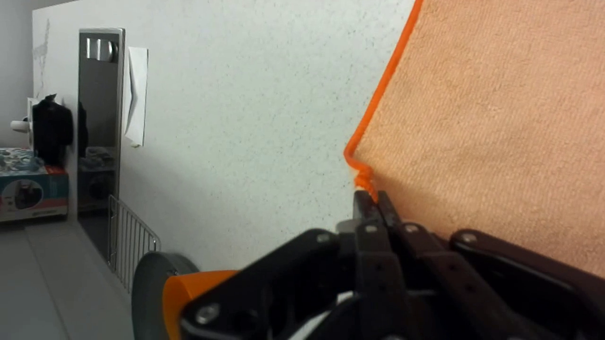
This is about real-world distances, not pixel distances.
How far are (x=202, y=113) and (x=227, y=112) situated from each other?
0.197 feet

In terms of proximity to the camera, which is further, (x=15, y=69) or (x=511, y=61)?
(x=15, y=69)

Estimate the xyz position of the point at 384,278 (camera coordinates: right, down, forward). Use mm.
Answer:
(22, 29, 93)

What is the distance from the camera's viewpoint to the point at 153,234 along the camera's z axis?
0.59 m

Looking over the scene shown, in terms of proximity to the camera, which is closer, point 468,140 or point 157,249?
point 468,140

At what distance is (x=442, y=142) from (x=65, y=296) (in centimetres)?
80.2

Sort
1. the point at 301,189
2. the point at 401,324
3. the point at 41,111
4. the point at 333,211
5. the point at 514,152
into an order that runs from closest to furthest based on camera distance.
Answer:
1. the point at 401,324
2. the point at 514,152
3. the point at 333,211
4. the point at 301,189
5. the point at 41,111

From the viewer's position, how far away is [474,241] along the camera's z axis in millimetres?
117

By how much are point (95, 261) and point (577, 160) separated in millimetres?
938

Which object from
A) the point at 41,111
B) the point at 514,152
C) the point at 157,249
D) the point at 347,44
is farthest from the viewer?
the point at 41,111

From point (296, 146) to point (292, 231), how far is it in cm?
8.5

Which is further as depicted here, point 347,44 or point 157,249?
point 157,249

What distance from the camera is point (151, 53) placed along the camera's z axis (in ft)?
1.84

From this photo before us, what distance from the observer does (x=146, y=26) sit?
0.57 m

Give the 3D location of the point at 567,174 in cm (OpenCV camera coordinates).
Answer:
(13.4, 0.2, 17.6)

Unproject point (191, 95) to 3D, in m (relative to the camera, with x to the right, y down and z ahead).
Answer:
(-0.154, -0.103, 0.475)

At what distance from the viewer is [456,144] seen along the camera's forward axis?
0.20 meters

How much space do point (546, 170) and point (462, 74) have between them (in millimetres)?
69

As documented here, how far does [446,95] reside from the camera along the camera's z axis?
20.7cm

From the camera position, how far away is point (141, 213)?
62.7 centimetres

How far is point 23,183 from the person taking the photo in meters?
0.93

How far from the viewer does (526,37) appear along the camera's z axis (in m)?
0.19

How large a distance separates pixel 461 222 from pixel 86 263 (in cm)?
88.5
